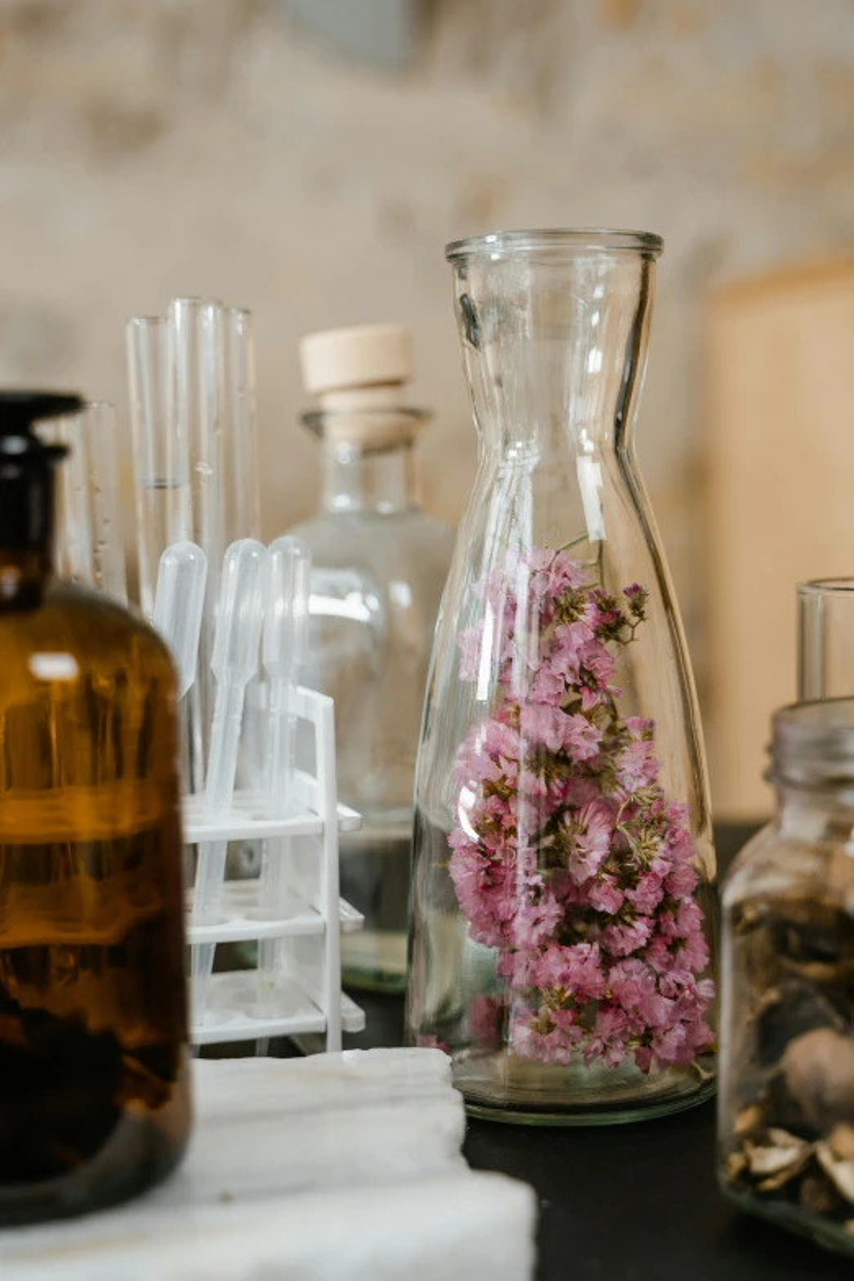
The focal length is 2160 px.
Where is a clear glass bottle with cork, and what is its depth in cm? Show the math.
Pixel: (372, 614)
Opposite edges: (362, 329), (382, 987)
Apparent size = √((382 − 362)² + (987 − 329)²) = 658 px
Real size ≈ 19.6 cm
Distance from the camera = focal length × real size / apparent size = 2160 × 19.6 / 658 = 64.3 cm
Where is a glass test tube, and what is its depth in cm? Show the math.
Pixel: (154, 450)
Opposite edges: (151, 316), (151, 617)
Apparent size = 617 − 316 = 301 px
Real size ≈ 8.1 cm
Distance from the camera = focal length × real size / apparent size = 2160 × 8.1 / 301 = 58.1 cm
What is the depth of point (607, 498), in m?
0.519
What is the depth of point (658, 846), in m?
0.500
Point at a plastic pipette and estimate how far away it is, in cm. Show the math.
Pixel: (282, 720)
Opposite edges: (262, 1015), (292, 540)
Apparent size = √((292 − 262)² + (1015 − 540)²) = 476 px
Real size ≈ 12.1 cm
Distance from the camera = focal length × real size / apparent size = 2160 × 12.1 / 476 = 54.9 cm
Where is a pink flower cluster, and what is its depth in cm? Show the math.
Pixel: (576, 838)
Opposite edges: (532, 553), (611, 1064)
Apparent size = √((611 − 532)² + (1064 − 553)²) = 517 px
Real size ≈ 11.9 cm
Distance from the camera = focal length × real size / apparent size = 2160 × 11.9 / 517 = 49.7 cm
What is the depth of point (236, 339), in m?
0.589
